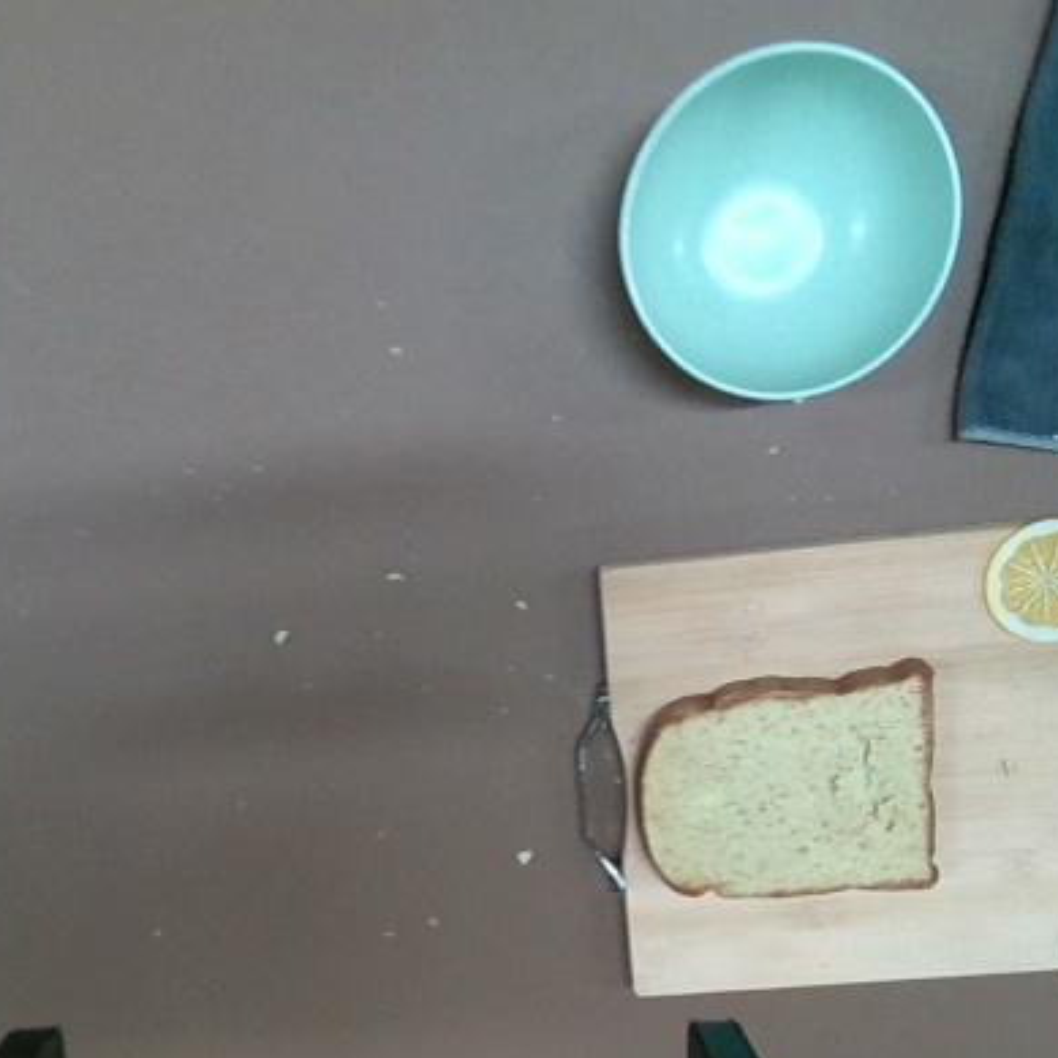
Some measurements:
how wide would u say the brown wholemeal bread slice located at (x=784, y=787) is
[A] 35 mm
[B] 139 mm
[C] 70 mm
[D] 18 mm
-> B
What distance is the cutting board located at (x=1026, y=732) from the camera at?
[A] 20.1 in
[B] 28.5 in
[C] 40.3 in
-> A
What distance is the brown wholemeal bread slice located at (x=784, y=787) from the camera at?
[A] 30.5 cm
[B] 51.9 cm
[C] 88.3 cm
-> B
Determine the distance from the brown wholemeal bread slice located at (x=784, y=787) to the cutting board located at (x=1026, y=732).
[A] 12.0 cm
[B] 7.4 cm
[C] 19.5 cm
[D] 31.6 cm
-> A
